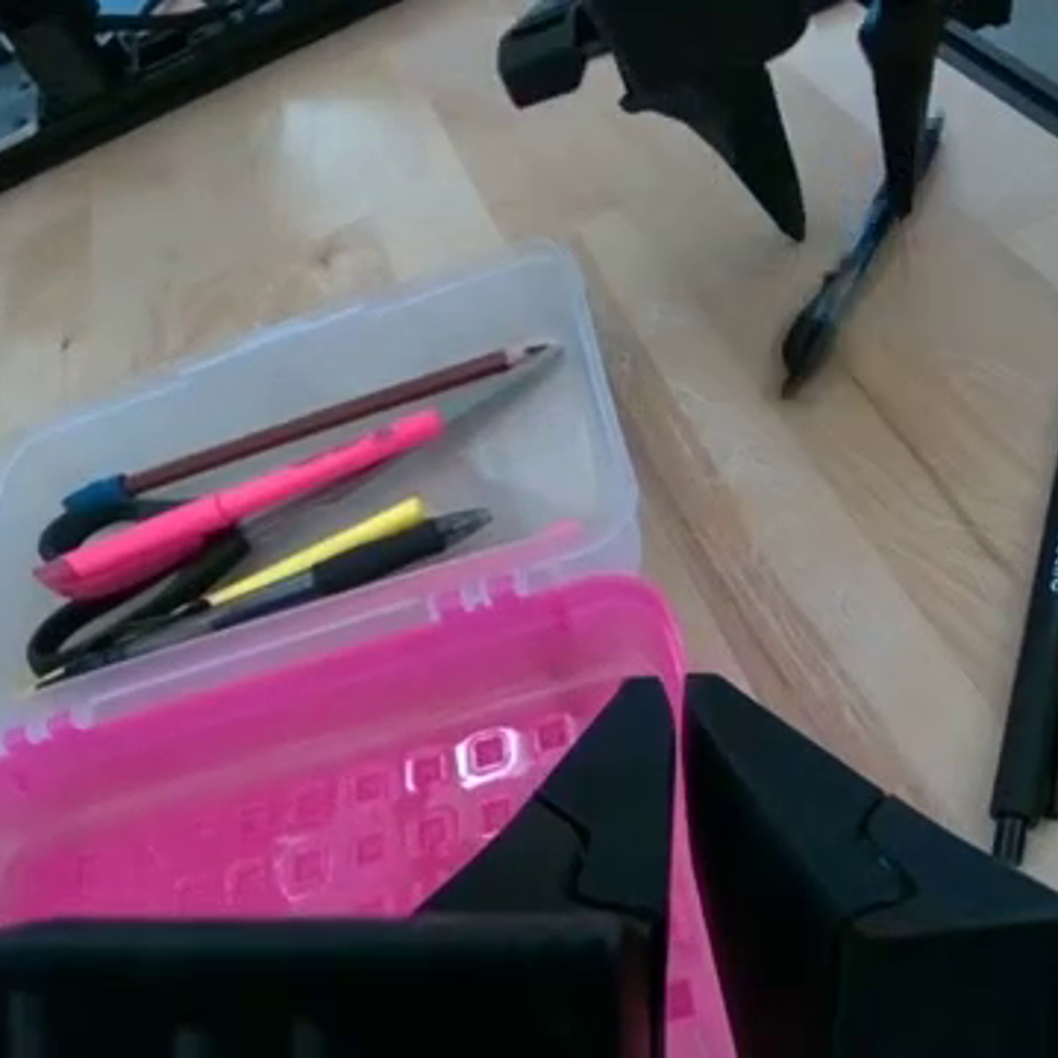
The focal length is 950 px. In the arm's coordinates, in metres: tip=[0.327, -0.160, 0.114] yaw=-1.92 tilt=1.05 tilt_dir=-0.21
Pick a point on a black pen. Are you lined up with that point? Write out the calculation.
Black pen: at (1035, 736)
Spot straight below the gripper: (768, 986)
Gap right in the image: about 0.066 m
Gap up in the image: about 0.046 m
Image right, in the arm's axes = (cos(yaw), sin(yaw)) = (cos(-1.92), sin(-1.92)) = (-0.342, -0.940)
Image up, in the arm's axes = (-sin(yaw), cos(yaw)) = (0.940, -0.342)
Move = gap right * image right + gap up * image up = 0.066 * (-0.342, -0.940) + 0.046 * (0.940, -0.342) = (0.021, -0.078) m
Target = tip + move = (0.327, -0.160) + (0.021, -0.078) = (0.348, -0.238) m
Length of the move = sqrt(0.021^2 + (-0.078)^2) = 0.081 m
Lined up (within 0.02 m)? 0.081 >= 0.02, so no
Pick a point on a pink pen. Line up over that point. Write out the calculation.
Pink pen: at (110, 562)
Spot straight below the gripper: (768, 986)
Gap right in the image: about -0.191 m
Gap up in the image: about 0.134 m
Image right, in the arm's axes = (cos(yaw), sin(yaw)) = (cos(-1.92), sin(-1.92)) = (-0.342, -0.940)
Image up, in the arm's axes = (-sin(yaw), cos(yaw)) = (0.940, -0.342)
Move = gap right * image right + gap up * image up = -0.191 * (-0.342, -0.940) + 0.134 * (0.940, -0.342) = (0.191, 0.134) m
Target = tip + move = (0.327, -0.160) + (0.191, 0.134) = (0.518, -0.026) m
Length of the move = sqrt(0.191^2 + 0.134^2) = 0.233 m
Lined up before moving (within 0.02 m)? 0.233 >= 0.02, so no
